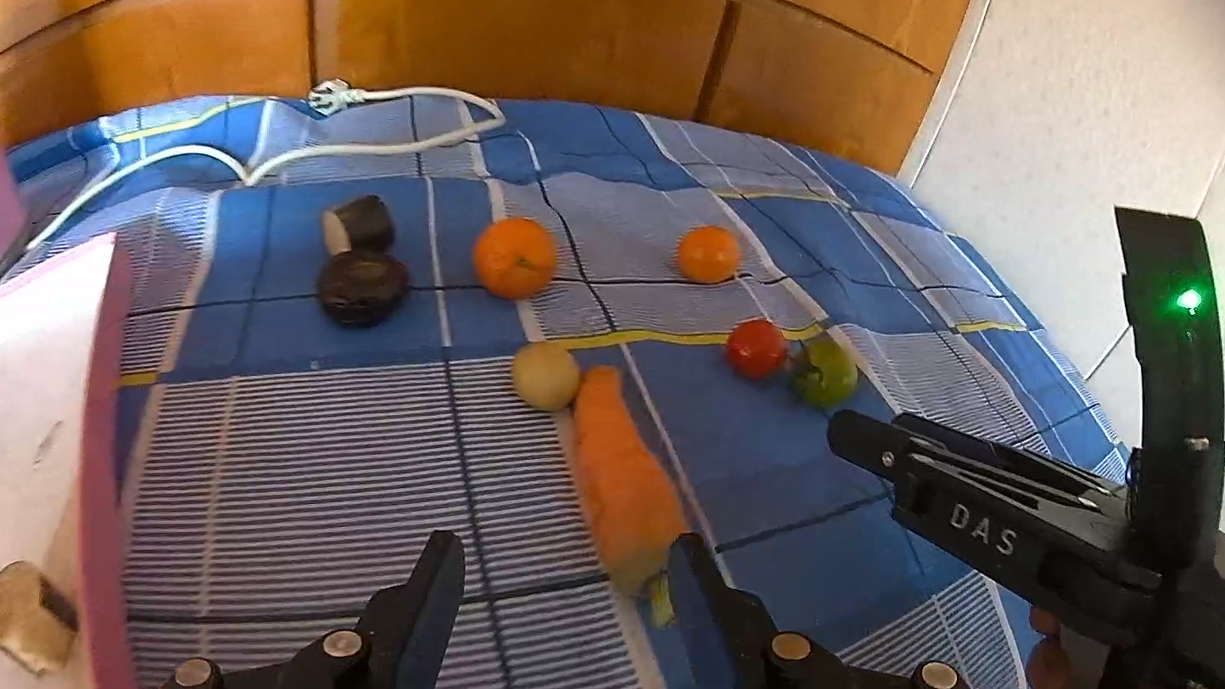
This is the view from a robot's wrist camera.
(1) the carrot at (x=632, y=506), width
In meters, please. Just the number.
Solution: 0.028
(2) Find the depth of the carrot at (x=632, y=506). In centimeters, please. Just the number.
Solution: 15.5
